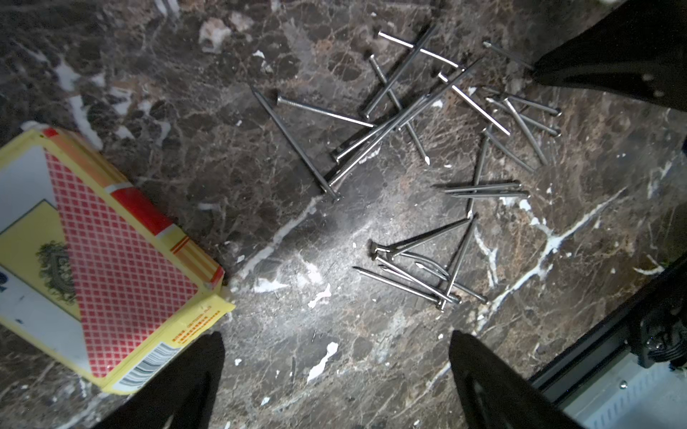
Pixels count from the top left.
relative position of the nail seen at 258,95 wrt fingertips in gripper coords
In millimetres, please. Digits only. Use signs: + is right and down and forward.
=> [-42, -80, 78]
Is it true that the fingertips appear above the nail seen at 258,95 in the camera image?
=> no
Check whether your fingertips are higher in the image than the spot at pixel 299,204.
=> no
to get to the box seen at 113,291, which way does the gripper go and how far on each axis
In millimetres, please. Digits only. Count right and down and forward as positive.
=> [-102, -7, 19]
